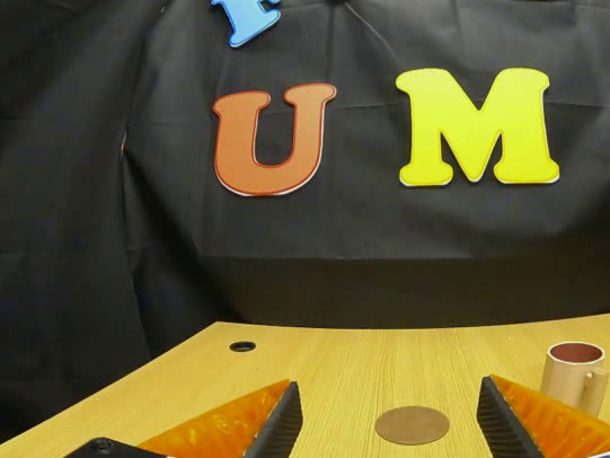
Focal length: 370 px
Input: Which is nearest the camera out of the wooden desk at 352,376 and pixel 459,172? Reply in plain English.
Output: The wooden desk at 352,376 is nearer the lens.
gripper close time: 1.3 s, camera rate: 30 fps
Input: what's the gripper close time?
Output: 1.3 s
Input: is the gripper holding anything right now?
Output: no, it's empty
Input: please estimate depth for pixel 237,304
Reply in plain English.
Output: Looks like 82.3 cm.
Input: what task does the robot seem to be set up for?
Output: Probably placing the mug on the round brown coaster.
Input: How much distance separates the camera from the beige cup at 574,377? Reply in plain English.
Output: That's 28.0 cm.
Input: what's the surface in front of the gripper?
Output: light wood-grain tabletop
